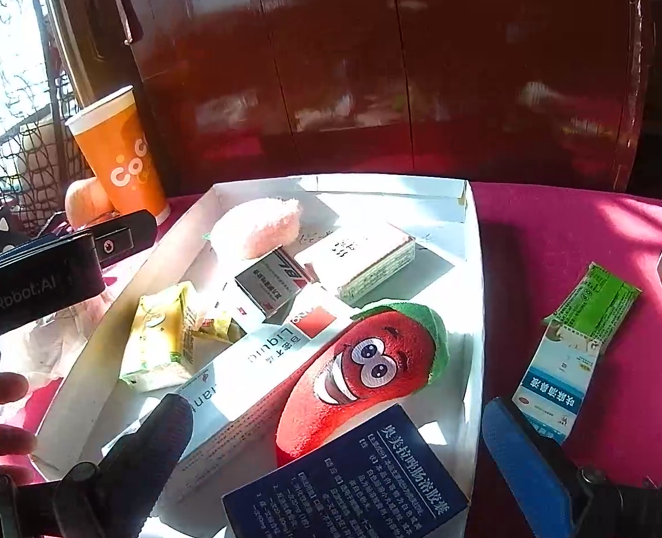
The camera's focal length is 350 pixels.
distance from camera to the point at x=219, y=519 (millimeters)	143
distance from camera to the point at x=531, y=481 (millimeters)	66
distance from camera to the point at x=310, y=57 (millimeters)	295
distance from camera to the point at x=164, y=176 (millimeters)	418
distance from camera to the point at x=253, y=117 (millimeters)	350
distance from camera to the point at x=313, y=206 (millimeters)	325
